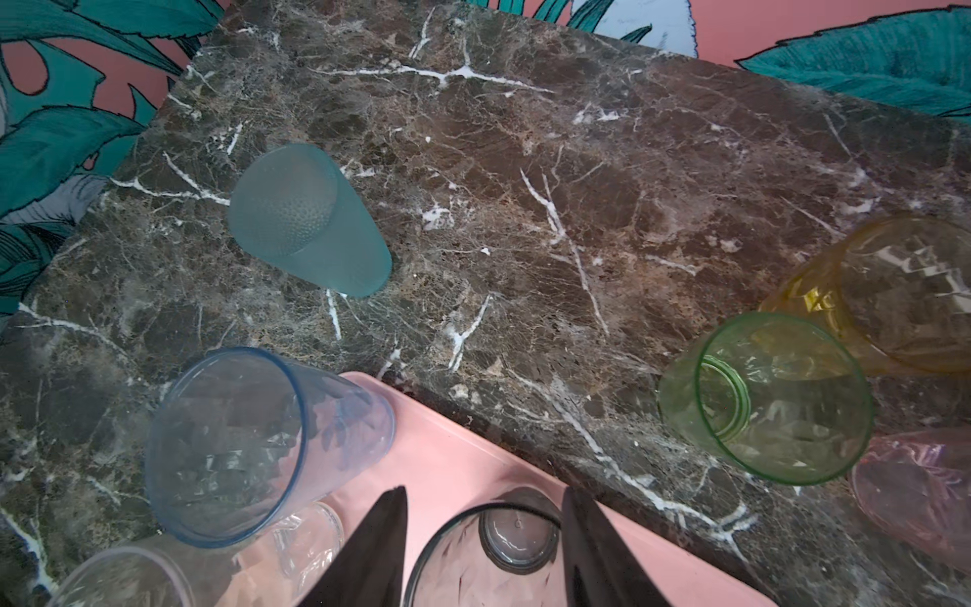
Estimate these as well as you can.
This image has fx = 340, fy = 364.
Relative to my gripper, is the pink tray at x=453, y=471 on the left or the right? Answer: Left
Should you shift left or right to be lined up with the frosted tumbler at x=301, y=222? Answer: Left
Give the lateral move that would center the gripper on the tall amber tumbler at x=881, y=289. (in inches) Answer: Right: 9.2 inches
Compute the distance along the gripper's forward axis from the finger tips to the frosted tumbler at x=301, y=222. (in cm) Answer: Around 15.9 centimeters
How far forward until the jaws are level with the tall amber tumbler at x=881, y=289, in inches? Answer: Around 4.6 inches
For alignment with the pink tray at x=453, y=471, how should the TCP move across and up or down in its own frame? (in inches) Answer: Left: 0.8 inches, then down: 5.6 inches
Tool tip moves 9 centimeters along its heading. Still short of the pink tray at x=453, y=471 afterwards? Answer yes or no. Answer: Yes
